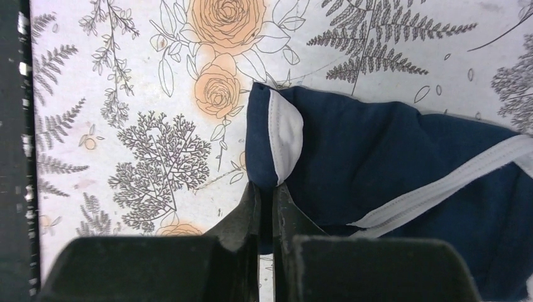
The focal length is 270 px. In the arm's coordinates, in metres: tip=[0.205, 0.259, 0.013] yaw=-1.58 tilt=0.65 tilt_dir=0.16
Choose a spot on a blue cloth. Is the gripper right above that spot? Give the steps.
Blue cloth: at (380, 150)
Going straight down, the gripper lands at: (270, 180)
Error right in the picture ≈ 0.059 m
Error up in the picture ≈ 0.022 m
Picture right, in the arm's axes = (cos(yaw), sin(yaw)) = (cos(-1.58), sin(-1.58)) = (-0.009, -1.000)
Picture up, in the arm's axes = (-sin(yaw), cos(yaw)) = (1.000, -0.009)
Move = error right × picture right + error up × picture up = 0.059 × (-0.009, -1.000) + 0.022 × (1.000, -0.009) = (0.021, -0.059) m
Goal = tip + move = (0.205, 0.259) + (0.021, -0.059) = (0.226, 0.200) m
Distance to move = √(0.021² + (-0.059)²) = 0.063 m
Lined up (within 0.02 m)? 0.063 ≥ 0.02, so no
